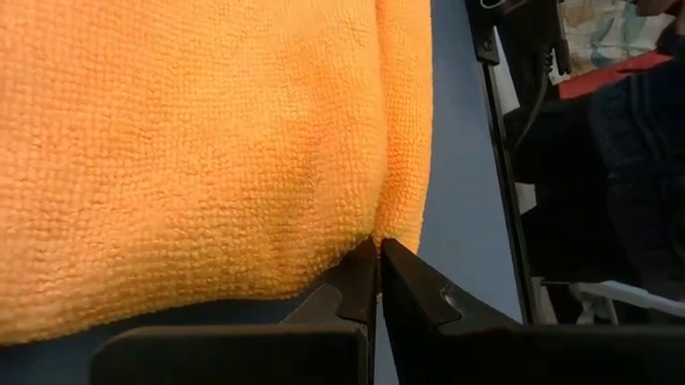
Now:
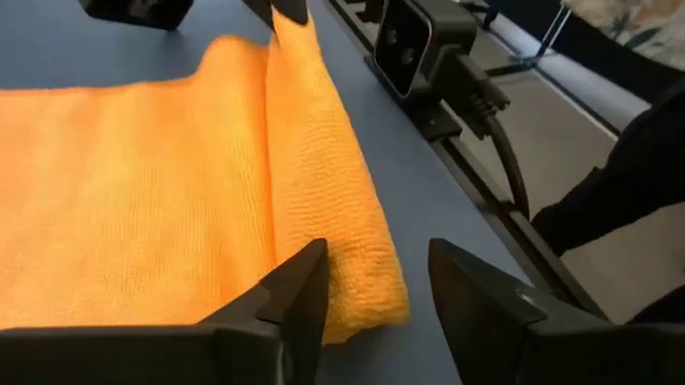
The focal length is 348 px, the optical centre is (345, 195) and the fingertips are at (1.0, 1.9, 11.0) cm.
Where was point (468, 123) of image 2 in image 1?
[509, 60]
